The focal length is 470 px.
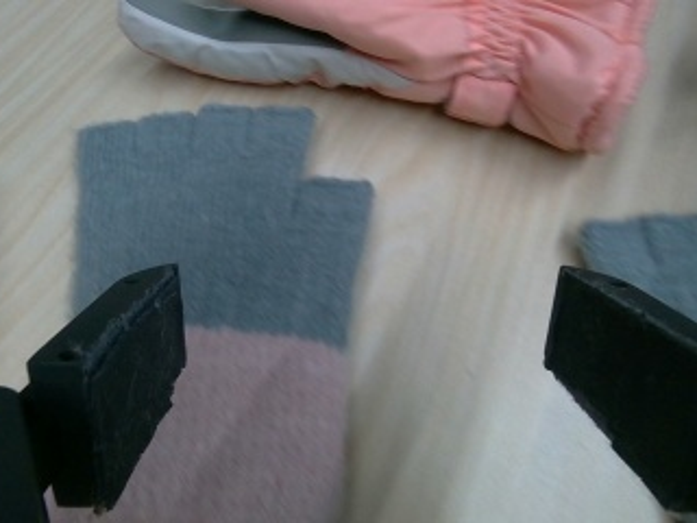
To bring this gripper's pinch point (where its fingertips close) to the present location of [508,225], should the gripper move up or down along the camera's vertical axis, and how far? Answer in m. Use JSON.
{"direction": "up", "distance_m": 0.021}

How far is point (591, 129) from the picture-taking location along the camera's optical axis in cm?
16.8

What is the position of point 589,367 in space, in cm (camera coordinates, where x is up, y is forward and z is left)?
(-1.9, 8.6, -4.2)

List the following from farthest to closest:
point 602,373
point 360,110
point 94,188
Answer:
point 360,110, point 94,188, point 602,373

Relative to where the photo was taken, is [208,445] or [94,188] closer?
[208,445]

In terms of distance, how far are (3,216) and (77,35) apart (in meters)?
0.10

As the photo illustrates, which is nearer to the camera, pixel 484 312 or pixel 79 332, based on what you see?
pixel 79 332

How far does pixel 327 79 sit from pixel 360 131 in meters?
0.03

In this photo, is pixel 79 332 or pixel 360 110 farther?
pixel 360 110

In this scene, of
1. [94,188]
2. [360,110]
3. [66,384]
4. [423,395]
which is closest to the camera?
[66,384]

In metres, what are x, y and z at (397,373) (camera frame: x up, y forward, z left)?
(-0.036, 0.153, -0.016)

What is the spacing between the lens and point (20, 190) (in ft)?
0.58

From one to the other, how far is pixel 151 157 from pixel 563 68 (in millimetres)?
154

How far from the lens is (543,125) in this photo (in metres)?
0.18

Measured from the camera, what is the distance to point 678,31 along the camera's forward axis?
236 mm

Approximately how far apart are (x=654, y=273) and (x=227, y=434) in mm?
148

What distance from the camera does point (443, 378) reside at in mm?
153

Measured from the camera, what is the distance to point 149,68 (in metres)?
0.21

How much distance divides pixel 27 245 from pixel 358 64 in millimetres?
142

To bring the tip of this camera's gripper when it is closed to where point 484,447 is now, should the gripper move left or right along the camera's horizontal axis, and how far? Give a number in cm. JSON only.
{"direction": "right", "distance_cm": 3.7}

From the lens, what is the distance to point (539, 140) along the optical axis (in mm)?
201

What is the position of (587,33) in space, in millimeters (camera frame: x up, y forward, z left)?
(78, 165, -81)

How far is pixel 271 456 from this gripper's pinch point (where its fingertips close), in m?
0.05

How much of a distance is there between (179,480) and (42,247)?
0.336ft

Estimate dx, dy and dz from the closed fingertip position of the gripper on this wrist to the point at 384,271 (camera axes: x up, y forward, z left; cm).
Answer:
(0.4, 5.6, -0.9)

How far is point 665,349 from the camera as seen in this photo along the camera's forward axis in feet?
0.23

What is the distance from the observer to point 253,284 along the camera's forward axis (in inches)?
5.95
